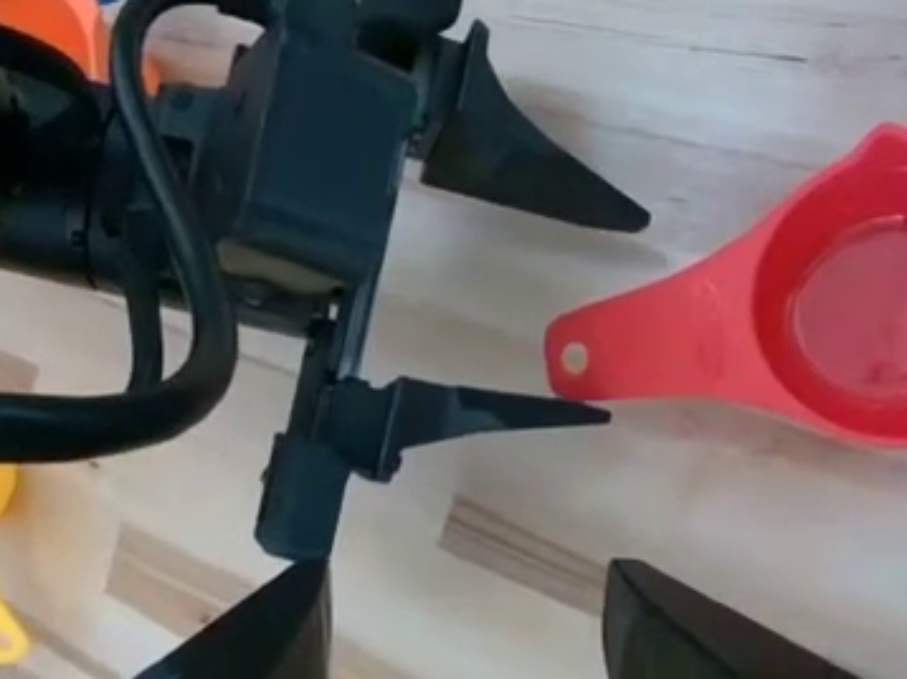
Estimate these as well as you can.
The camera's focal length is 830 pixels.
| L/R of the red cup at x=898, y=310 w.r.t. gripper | right |
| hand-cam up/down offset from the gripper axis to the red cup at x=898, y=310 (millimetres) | up by 12 |
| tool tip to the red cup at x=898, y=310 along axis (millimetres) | 147 |
